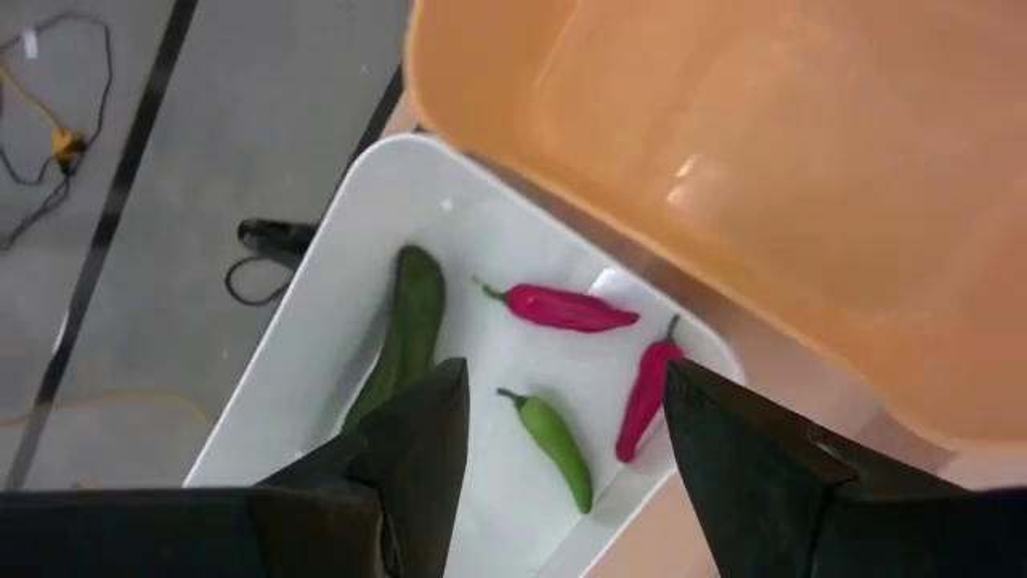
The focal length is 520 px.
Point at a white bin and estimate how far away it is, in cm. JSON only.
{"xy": [419, 198], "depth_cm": 20.0}
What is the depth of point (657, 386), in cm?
20.8
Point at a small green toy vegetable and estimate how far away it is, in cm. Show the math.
Position in the image: (543, 423)
Edge pixels: (524, 396), (593, 497)
Size in pixels = √((593 − 524)² + (497 − 396)²) = 122 px
True size ≈ 5.2 cm
Distance = focal length × true size ÷ size in pixels = 520 × 5.2 ÷ 122 = 22.2 cm
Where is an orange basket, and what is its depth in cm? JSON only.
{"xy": [787, 135], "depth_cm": 19.5}
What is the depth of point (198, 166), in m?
1.366
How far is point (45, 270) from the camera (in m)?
1.601
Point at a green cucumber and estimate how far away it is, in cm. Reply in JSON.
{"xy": [405, 363], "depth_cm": 21.8}
